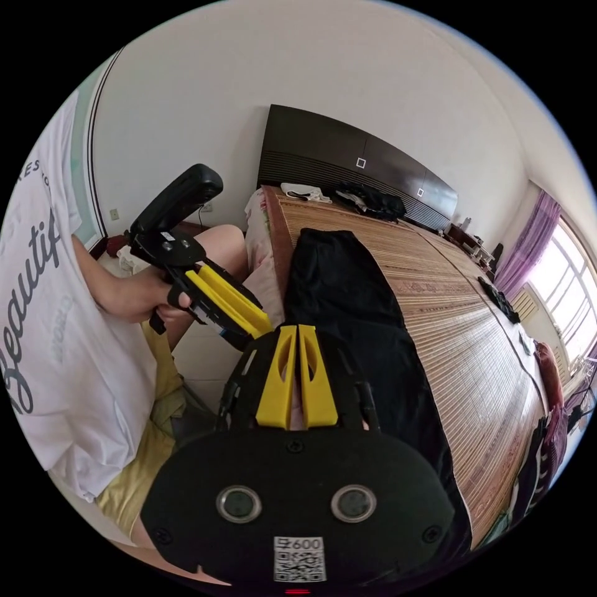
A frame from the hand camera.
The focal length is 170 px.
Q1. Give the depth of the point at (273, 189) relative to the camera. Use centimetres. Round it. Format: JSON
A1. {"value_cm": 96}

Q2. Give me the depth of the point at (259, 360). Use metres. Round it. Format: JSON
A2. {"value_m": 0.08}

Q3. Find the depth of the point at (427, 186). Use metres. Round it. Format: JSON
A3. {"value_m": 1.26}

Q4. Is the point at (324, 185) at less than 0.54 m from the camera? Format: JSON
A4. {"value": false}

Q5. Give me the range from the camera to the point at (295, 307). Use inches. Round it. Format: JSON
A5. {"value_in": 13}

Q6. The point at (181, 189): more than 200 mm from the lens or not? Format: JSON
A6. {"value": false}

